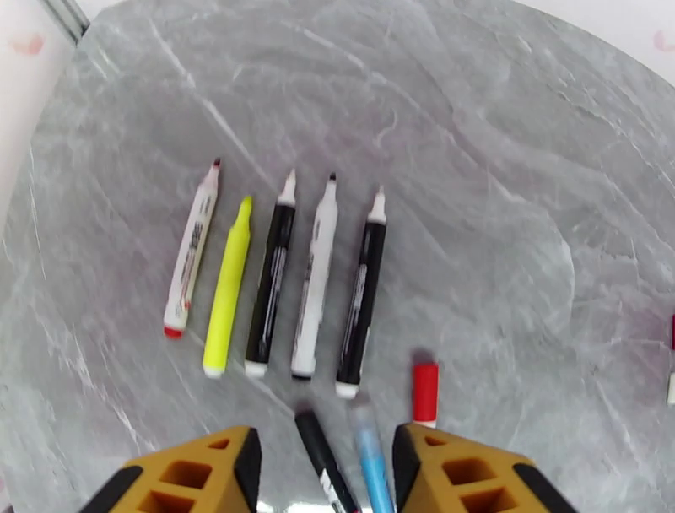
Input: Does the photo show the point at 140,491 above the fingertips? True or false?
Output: false
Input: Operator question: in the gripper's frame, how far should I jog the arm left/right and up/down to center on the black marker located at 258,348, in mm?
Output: left 47 mm / down 59 mm
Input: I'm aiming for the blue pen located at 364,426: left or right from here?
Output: right
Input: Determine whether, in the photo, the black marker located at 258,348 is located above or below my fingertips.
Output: above
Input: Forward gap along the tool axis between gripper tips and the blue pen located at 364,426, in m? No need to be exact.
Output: roughly 0.08 m
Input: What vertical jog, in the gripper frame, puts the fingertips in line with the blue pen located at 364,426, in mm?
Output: down 99 mm
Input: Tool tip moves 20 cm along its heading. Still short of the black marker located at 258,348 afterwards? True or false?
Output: false
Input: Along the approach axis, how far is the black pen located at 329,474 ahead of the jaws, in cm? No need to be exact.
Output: roughly 6 cm
